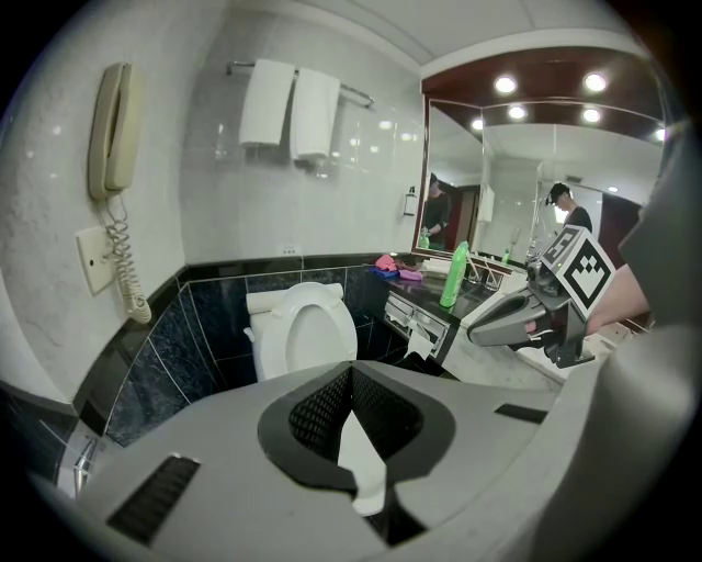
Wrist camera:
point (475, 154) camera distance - 77.8 cm
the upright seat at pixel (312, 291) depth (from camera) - 53.1 cm
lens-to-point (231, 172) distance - 44.2 cm
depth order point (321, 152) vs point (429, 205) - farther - point (429, 205)
